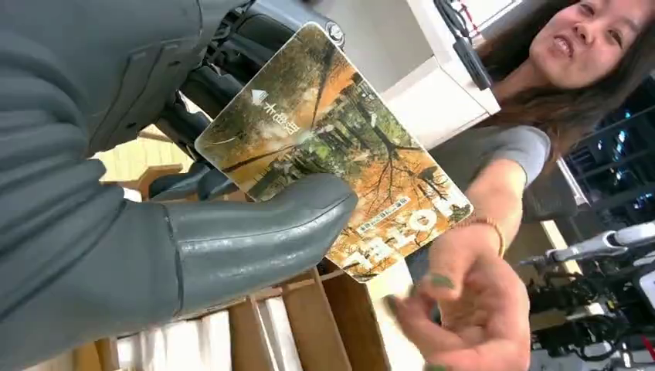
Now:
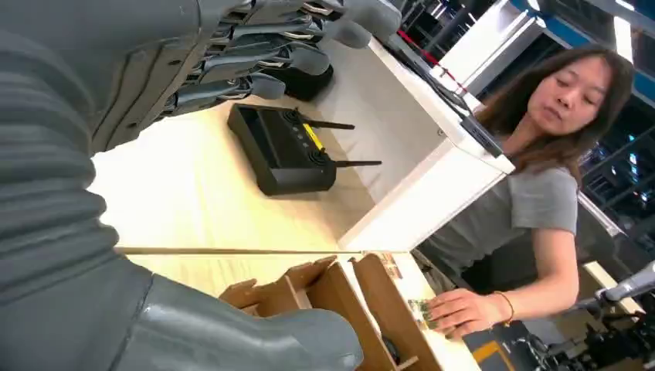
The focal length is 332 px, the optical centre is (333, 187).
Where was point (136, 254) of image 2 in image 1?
hidden
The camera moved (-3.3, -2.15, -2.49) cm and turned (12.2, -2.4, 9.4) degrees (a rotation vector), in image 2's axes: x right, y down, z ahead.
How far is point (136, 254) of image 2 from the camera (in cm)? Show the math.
Match in image 1: hidden, so can't triangulate
Depth by eye ~ 30.7 cm
